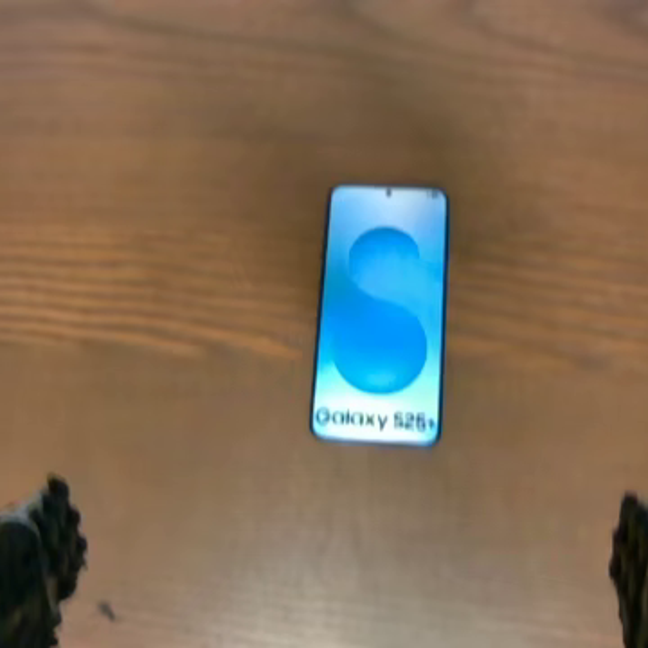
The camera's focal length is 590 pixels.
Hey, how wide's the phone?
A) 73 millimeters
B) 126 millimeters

A) 73 millimeters

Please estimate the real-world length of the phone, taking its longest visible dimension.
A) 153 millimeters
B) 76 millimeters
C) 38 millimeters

A) 153 millimeters

